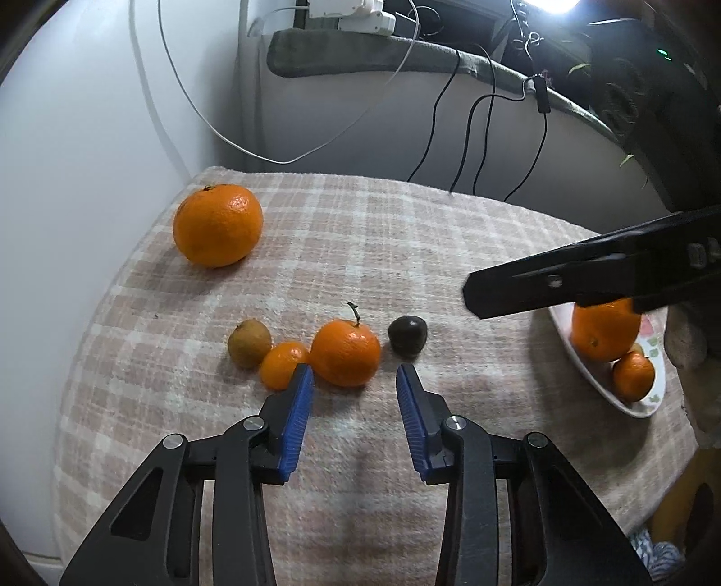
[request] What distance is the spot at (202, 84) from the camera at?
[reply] 23.1 cm
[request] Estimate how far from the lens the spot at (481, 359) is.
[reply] 16.9 cm
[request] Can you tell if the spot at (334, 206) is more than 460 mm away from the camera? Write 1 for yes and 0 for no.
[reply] 0
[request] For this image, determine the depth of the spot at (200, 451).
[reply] 6.6 cm
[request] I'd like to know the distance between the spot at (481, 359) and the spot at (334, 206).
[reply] 19.3 cm
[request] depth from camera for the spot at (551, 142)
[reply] 35.1 cm
